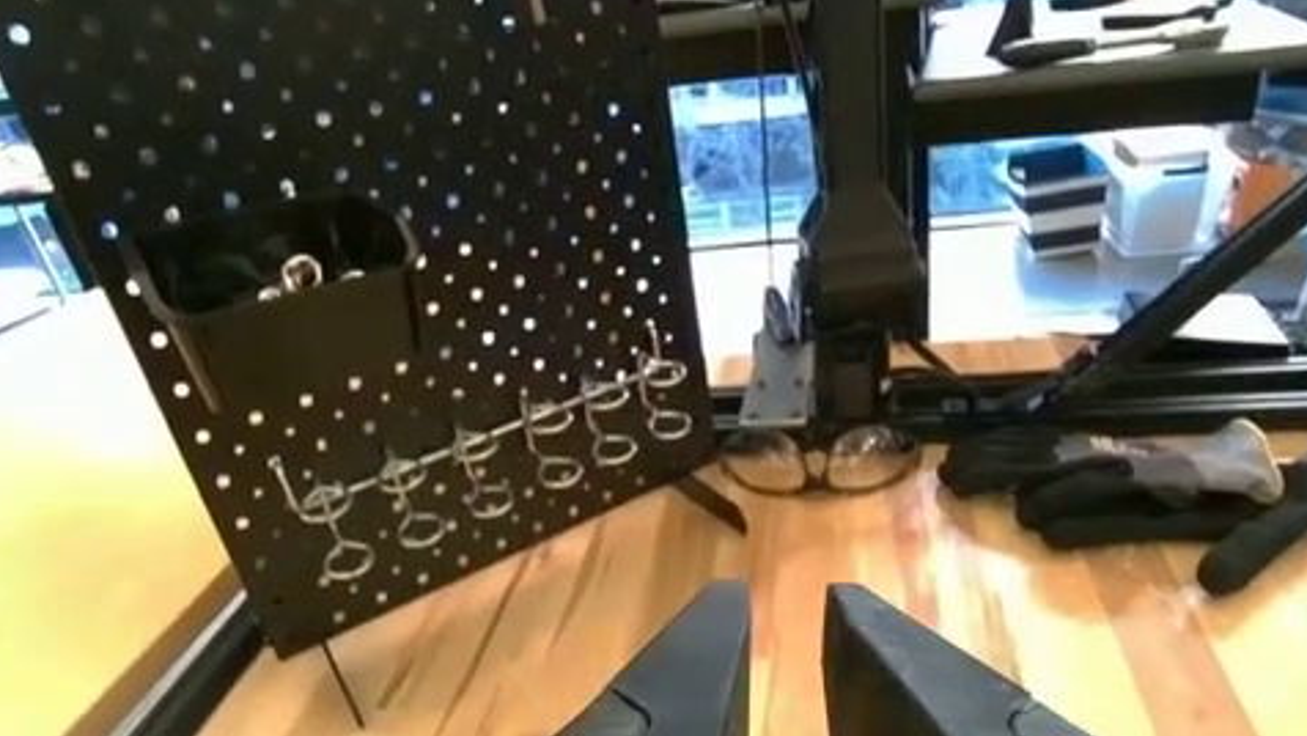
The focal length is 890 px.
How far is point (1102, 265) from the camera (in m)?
2.942
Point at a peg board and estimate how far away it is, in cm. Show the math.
Pixel: (443, 92)
Edges: (118, 312), (658, 66)
Size in pixels = sqrt((658 - 118)^2 + (312 - 66)^2) = 593 px
Actual size: about 28.7 cm
Depth = focal length * actual size / size in pixels = 890 * 28.7 / 593 = 43.1 cm
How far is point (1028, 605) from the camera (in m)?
0.493
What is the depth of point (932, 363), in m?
0.668
